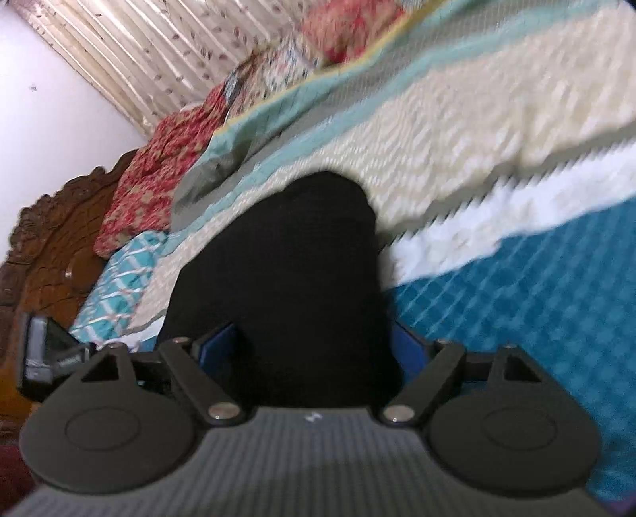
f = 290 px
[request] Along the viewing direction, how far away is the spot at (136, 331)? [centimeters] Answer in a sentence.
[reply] I'd say 59.8 cm.
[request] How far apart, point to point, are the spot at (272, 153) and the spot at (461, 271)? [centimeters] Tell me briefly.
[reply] Estimated: 54.5 cm.
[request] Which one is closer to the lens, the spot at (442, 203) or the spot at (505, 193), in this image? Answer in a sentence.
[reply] The spot at (505, 193) is in front.
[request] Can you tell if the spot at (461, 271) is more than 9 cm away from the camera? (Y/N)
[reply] Y
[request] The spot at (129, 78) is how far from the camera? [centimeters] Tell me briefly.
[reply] 114.6 cm or so.
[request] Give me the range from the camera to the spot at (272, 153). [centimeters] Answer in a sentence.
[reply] The spot at (272, 153) sits about 62.2 cm away.
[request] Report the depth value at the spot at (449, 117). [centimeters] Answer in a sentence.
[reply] The depth is 25.6 cm.
